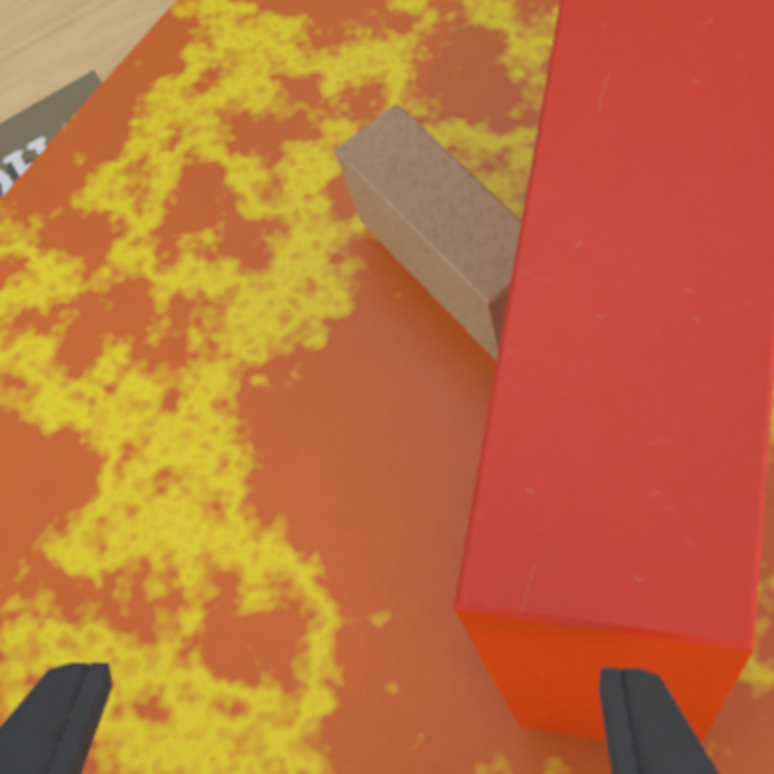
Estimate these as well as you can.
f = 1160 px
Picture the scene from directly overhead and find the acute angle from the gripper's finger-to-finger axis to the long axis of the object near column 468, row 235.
around 50 deg

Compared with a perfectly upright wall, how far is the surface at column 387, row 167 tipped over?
around 90 deg

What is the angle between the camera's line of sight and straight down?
around 26 deg

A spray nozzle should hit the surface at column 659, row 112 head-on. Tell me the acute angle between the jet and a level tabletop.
around 90 deg

